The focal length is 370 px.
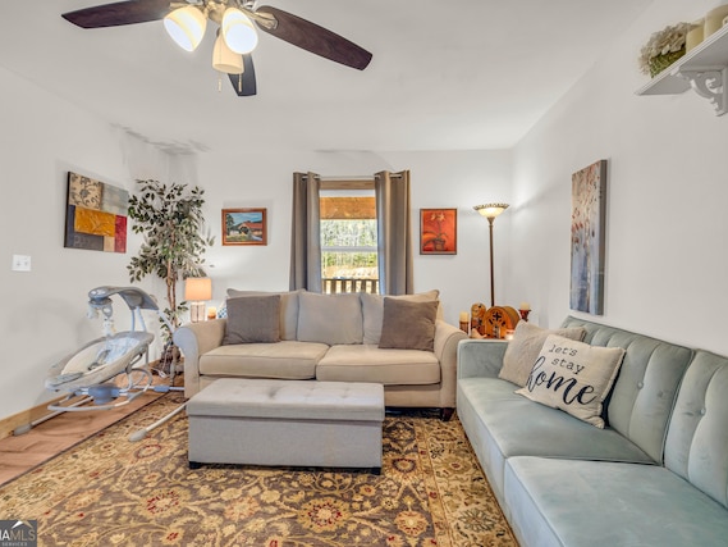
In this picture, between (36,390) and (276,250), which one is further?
(276,250)

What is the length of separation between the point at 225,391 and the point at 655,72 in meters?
2.55

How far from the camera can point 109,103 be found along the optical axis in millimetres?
2927

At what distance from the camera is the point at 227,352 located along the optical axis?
2.77 m

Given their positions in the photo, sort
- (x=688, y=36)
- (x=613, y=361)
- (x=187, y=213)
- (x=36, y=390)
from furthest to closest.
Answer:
(x=187, y=213), (x=36, y=390), (x=613, y=361), (x=688, y=36)

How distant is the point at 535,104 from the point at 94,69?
316 centimetres

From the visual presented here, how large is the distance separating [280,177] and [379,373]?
101 inches

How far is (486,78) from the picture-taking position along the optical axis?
251 centimetres

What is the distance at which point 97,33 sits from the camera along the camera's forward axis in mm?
2016

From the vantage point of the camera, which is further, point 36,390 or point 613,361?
point 36,390

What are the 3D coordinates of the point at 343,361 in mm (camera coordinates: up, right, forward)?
(-641, -149, 2672)

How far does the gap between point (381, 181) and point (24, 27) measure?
9.40 feet

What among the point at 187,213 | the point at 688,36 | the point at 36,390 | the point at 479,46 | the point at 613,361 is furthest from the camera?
the point at 187,213

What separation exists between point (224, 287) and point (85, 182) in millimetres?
1643

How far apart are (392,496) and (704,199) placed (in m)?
1.87

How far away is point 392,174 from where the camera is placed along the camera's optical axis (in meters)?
4.03

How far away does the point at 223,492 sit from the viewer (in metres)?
1.81

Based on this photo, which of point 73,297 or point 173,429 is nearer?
point 173,429

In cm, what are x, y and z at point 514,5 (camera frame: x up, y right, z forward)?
(131, 74, 180)

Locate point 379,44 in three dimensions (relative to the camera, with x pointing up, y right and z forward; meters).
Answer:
(1.31, 0.09, 2.11)

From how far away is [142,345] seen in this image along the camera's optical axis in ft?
8.36

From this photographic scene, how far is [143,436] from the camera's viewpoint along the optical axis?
2371 mm

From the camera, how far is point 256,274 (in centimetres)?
417
